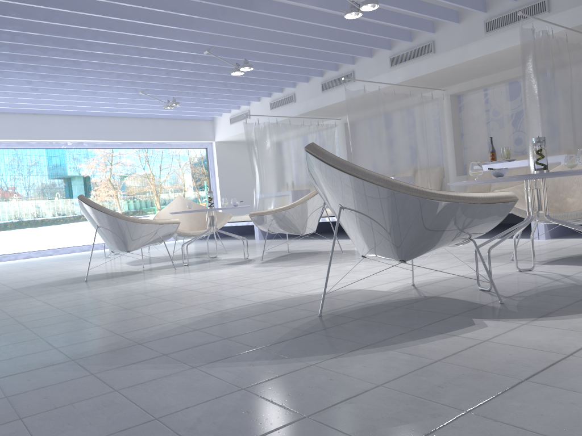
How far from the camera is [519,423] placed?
1041mm

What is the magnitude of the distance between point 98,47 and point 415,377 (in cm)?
564

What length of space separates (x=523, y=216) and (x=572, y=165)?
622mm

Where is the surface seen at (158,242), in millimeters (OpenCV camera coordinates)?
(-1234, 230, 4687)

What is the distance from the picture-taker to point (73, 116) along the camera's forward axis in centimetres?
896

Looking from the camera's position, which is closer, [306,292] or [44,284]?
[306,292]

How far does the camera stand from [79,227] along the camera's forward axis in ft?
35.0

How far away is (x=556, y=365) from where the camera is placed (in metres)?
1.35

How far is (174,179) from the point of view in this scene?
12.0 m

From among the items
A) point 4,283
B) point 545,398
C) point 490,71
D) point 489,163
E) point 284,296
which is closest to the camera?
point 545,398

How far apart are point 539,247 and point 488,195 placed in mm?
2210

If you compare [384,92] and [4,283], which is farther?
[384,92]

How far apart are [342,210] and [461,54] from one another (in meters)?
4.54

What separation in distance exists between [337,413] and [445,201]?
3.39ft

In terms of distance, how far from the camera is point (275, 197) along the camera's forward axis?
8107 mm

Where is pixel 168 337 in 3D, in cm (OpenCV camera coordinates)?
(-50, 49, 206)

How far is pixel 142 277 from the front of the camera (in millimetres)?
4289

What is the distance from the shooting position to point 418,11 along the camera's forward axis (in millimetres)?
5475

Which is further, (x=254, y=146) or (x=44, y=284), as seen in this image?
(x=254, y=146)

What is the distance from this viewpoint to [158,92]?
807 cm

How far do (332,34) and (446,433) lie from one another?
576 centimetres

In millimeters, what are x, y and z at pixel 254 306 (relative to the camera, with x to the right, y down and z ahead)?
(-185, 449, 2542)

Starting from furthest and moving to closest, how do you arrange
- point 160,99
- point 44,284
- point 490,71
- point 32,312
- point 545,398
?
1. point 160,99
2. point 490,71
3. point 44,284
4. point 32,312
5. point 545,398
